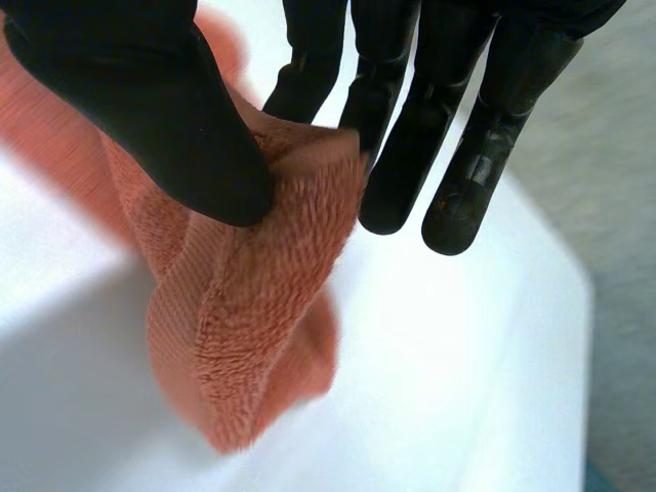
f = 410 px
Is the gap between the camera and point (x=345, y=477) smaller than 400 millimeters?
Answer: Yes
In this picture, how far from the camera is point (x=397, y=333)? In millimeters, please. Roughly is fine.
Answer: 300 millimeters
Which sits closer to the camera, point (x=619, y=162) or point (x=233, y=478), in this frame?
Answer: Point (x=233, y=478)
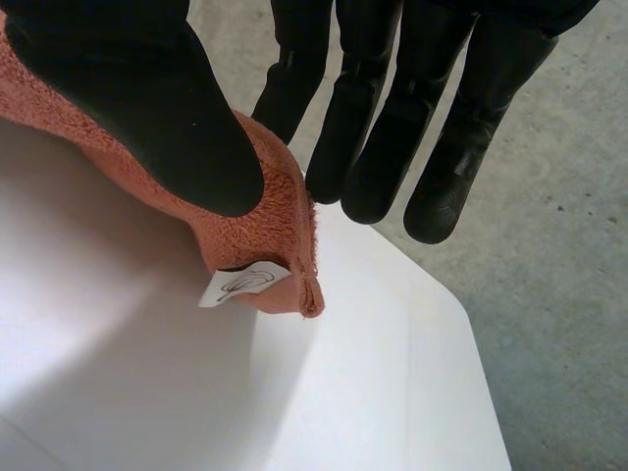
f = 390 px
Is the gap between the camera and point (x=251, y=68) smaller than 500 millimeters?
Answer: No
In this picture, how far from the camera is point (x=375, y=245)? In millimeters, please. Roughly is fine.
Answer: 593 millimeters
Which sits closer to the camera, point (x=331, y=355) or point (x=554, y=112), in this frame?
Answer: Point (x=331, y=355)
